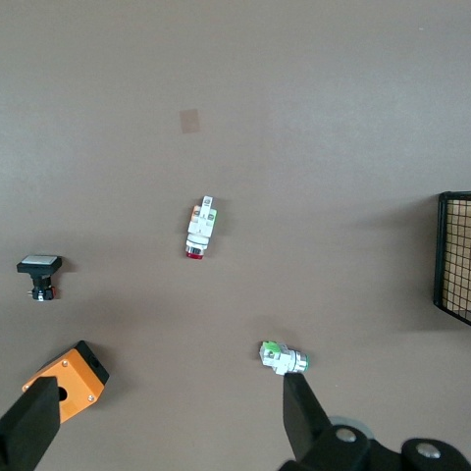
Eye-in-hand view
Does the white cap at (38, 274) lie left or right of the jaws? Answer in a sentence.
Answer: The side of the gripper that the white cap at (38, 274) is on is the left.
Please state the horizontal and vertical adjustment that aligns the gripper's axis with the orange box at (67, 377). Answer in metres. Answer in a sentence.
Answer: To center the orange box at (67, 377) on the tool axis, the gripper moves 0.158 m left and 0.143 m down.
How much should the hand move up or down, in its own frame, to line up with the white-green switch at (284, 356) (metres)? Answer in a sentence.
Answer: In the tool frame, the vertical correction needed to align with the white-green switch at (284, 356) is 0.123 m down.
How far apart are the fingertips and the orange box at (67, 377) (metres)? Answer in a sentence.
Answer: The straight-line distance between the gripper tips and the orange box at (67, 377) is 0.377 m.
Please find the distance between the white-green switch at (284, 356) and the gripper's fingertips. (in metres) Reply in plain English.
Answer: Distance from the fingertips to the white-green switch at (284, 356): 0.376 m.
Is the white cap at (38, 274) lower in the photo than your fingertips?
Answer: No.
